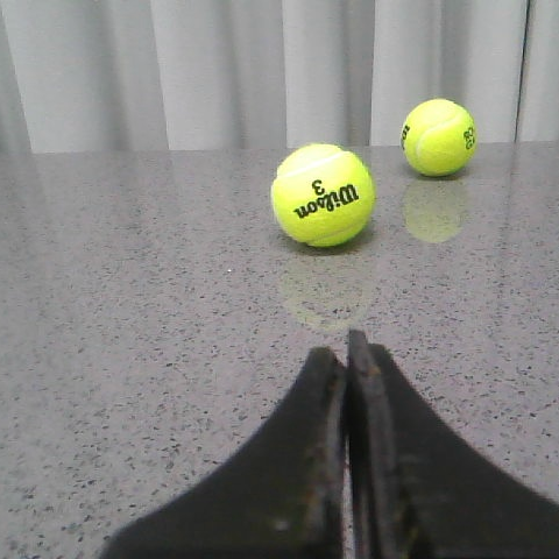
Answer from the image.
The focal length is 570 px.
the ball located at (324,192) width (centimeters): 6.8
